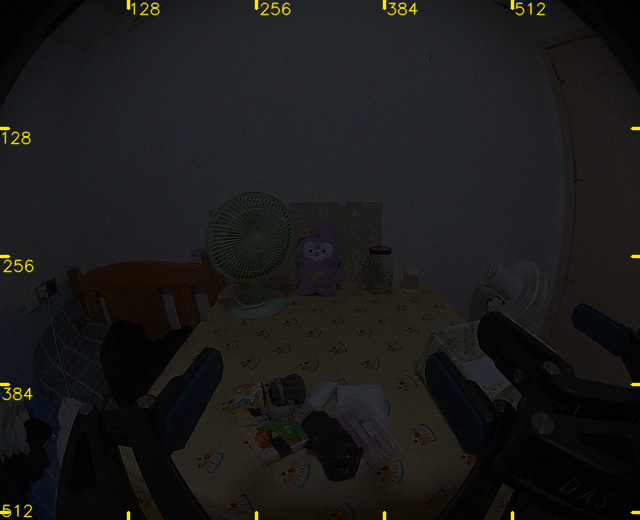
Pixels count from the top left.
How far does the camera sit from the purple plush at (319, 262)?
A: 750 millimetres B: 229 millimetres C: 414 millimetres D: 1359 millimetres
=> A: 750 millimetres
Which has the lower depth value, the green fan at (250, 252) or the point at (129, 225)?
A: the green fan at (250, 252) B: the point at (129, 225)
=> A: the green fan at (250, 252)
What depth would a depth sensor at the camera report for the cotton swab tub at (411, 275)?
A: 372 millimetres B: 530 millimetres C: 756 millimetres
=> C: 756 millimetres
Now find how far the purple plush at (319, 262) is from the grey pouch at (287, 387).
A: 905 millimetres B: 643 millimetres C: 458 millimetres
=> C: 458 millimetres
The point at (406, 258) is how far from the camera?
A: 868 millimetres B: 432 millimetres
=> A: 868 millimetres
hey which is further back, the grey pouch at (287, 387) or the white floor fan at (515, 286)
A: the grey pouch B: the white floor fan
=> B: the white floor fan
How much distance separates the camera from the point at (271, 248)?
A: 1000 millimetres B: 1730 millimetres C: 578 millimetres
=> C: 578 millimetres
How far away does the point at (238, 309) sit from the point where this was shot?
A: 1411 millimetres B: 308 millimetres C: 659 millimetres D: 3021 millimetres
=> C: 659 millimetres
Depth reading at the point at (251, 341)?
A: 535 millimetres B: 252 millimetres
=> A: 535 millimetres
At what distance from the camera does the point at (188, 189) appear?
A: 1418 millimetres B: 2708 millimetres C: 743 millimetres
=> C: 743 millimetres
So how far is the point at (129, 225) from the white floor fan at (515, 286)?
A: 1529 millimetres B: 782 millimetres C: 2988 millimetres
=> A: 1529 millimetres
